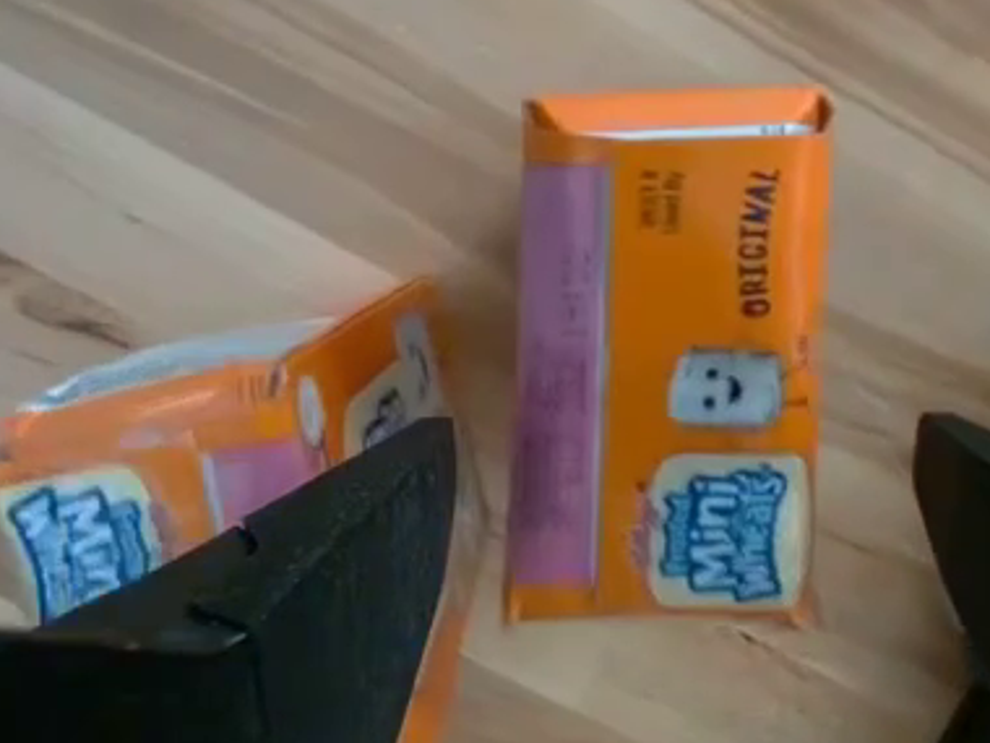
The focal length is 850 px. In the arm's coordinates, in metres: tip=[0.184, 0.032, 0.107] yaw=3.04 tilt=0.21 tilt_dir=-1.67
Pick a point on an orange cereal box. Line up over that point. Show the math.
Orange cereal box: pixel (678, 175)
Going straight down, the gripper lands at: (698, 445)
Gap right in the image ≈ -0.002 m
Gap up in the image ≈ 0.034 m
Image right, in the arm's axes = (cos(yaw), sin(yaw)) = (cos(3.04), sin(3.04)) = (-0.995, 0.101)
Image up, in the arm's axes = (-sin(yaw), cos(yaw)) = (-0.101, -0.995)
Move = gap right × image right + gap up × image up = -0.002 × (-0.995, 0.101) + 0.034 × (-0.101, -0.995) = (-0.001, -0.034) m
Target = tip + move = (0.184, 0.032) + (-0.001, -0.034) = (0.183, -0.002) m
Distance to move = √((-0.001)² + (-0.034)²) = 0.034 m
Lined up to begin with (within 0.02 m)? 0.034 ≥ 0.02, so no
